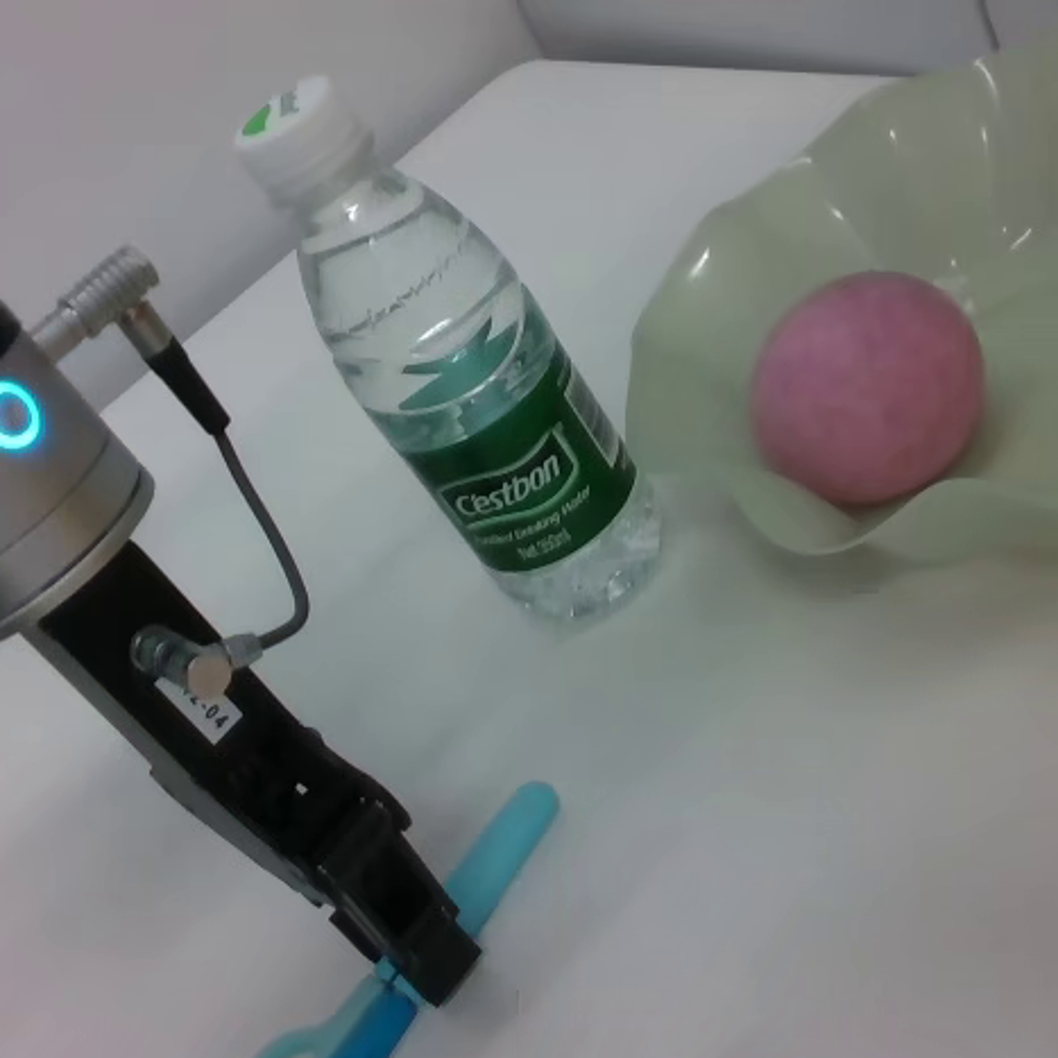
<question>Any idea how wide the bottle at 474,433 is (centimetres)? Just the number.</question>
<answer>5.7</answer>
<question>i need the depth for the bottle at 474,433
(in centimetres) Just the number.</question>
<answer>38.6</answer>
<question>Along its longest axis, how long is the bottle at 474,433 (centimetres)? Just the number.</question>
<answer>17.9</answer>
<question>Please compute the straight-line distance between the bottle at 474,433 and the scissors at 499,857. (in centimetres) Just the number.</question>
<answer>11.8</answer>
